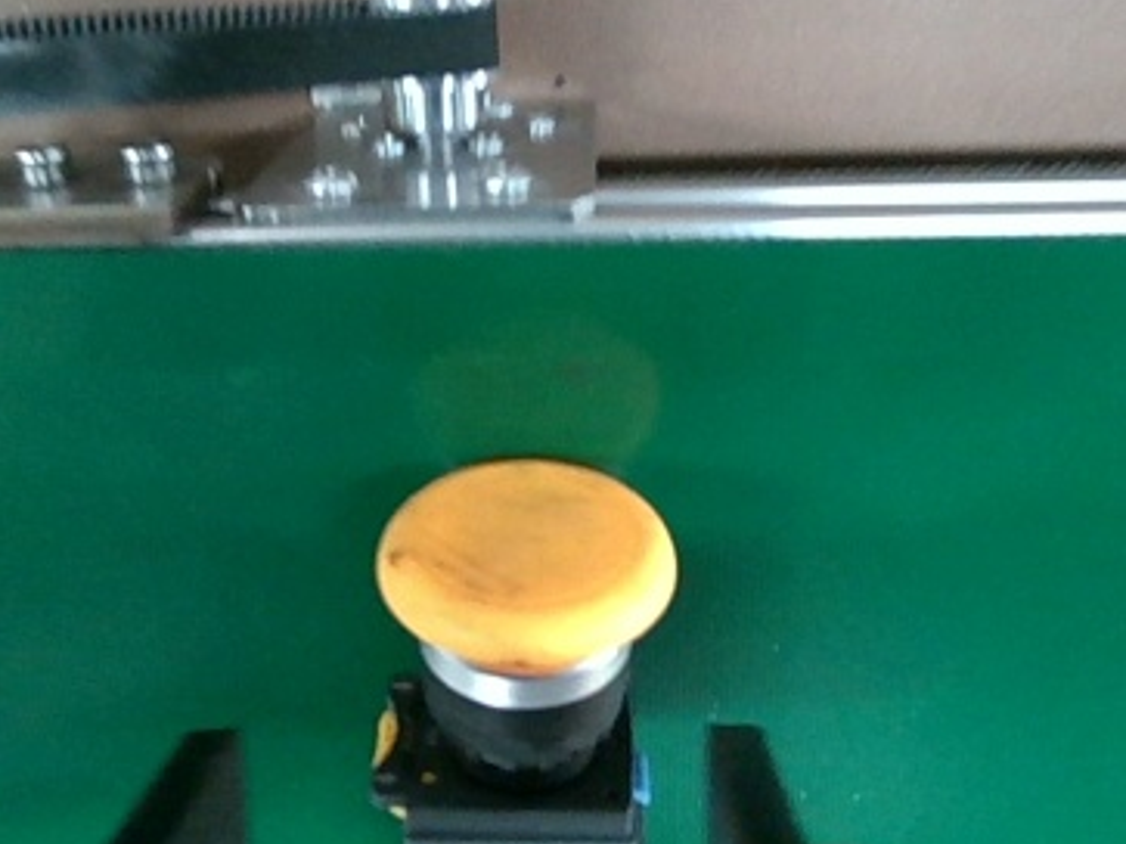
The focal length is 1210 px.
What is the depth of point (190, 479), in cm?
17.5
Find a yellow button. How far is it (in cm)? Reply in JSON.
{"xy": [525, 566], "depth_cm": 15.7}
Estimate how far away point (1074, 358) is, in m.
0.164
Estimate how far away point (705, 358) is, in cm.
16.5
